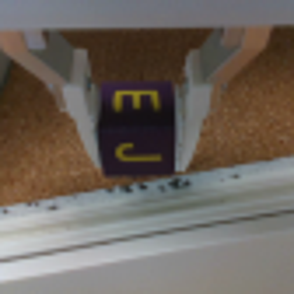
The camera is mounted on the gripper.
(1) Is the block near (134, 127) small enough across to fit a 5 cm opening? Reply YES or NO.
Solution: YES
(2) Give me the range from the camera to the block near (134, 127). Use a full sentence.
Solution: The camera is separated from the block near (134, 127) by 170 mm.
